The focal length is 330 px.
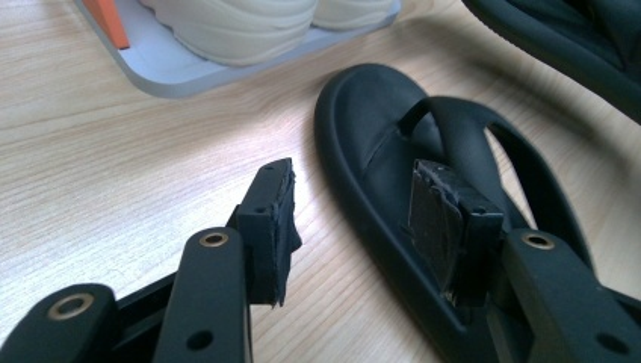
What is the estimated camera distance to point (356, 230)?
19.4 centimetres

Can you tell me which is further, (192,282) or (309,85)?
(309,85)

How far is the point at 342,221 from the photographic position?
0.633 feet

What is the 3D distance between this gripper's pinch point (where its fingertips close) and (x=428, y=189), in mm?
27

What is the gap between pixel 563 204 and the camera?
0.671ft

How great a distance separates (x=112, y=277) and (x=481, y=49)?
37.6 cm

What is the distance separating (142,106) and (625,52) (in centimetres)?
34.4

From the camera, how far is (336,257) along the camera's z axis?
0.595 ft

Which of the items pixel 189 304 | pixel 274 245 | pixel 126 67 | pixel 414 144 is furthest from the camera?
pixel 414 144

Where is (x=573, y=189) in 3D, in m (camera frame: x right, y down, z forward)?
(0.230, 0.007, 0.295)

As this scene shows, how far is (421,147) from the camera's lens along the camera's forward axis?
8.52 inches

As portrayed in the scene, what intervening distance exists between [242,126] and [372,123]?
82mm

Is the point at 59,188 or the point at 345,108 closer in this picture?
the point at 59,188

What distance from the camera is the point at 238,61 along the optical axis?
0.191 metres

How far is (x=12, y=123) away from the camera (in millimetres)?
151

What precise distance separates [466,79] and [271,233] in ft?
0.972

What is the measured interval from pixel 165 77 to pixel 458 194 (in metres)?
0.164

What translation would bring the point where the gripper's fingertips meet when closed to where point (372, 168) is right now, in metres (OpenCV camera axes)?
(0.021, -0.010, 0.085)

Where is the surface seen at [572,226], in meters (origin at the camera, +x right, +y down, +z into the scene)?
(0.158, 0.028, 0.204)

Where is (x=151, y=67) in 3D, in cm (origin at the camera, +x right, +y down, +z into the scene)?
(-9.2, -6.2, 17.8)

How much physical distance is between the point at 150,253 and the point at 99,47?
0.123m

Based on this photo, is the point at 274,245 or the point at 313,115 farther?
the point at 313,115

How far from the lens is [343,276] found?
0.587 feet

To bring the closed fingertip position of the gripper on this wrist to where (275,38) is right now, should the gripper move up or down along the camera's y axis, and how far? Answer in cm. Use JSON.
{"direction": "up", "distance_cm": 8.2}

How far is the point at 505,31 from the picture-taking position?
262 mm

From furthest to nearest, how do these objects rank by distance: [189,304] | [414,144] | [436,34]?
[436,34]
[414,144]
[189,304]

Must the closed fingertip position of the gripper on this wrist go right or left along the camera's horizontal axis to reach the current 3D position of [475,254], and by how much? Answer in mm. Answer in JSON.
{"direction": "right", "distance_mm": 27}
